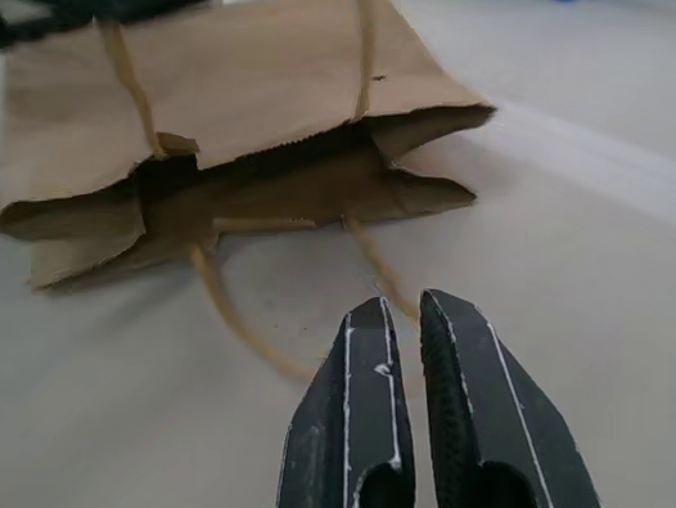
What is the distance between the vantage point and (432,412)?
2.95 inches

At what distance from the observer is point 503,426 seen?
6.2 centimetres

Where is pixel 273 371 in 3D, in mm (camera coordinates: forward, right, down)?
(164, -21, 38)

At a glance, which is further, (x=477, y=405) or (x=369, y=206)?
(x=369, y=206)

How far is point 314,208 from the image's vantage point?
0.219m

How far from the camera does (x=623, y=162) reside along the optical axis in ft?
0.818

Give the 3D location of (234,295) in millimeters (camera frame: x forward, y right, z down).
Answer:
(188, -38, 15)

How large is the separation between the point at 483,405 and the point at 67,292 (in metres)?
0.174

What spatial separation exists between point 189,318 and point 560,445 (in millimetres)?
144

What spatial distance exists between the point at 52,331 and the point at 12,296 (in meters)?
0.026

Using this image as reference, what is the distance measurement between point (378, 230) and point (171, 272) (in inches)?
3.30

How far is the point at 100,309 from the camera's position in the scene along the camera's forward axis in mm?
185

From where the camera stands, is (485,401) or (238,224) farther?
(238,224)

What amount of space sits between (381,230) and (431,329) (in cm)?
13.0

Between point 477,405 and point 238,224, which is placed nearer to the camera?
point 477,405

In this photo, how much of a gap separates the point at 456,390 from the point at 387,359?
11 millimetres

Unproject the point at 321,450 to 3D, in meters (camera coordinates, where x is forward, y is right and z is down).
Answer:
(0.061, -0.002, 0.024)

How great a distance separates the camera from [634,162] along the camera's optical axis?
0.818ft

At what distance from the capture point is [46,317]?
183 mm

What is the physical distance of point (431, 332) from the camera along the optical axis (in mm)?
82

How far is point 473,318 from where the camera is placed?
0.265ft
